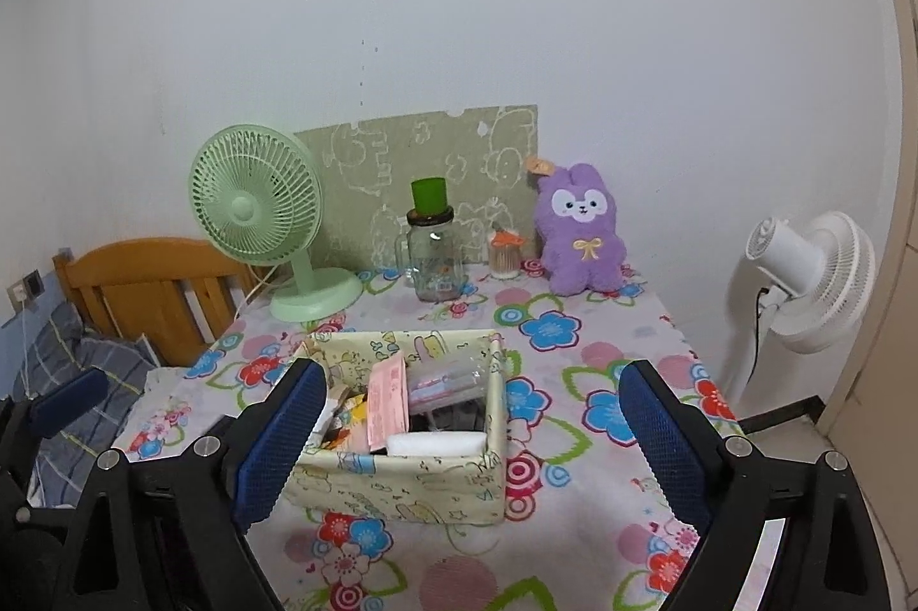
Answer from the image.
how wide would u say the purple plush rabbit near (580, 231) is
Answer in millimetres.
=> 124 millimetres
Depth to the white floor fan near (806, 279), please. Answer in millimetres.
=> 520 millimetres
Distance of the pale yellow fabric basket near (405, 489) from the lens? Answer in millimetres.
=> 240 millimetres
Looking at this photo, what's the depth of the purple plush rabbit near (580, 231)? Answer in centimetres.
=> 57.7 centimetres
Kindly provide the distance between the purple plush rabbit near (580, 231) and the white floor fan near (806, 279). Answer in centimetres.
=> 45.5 centimetres
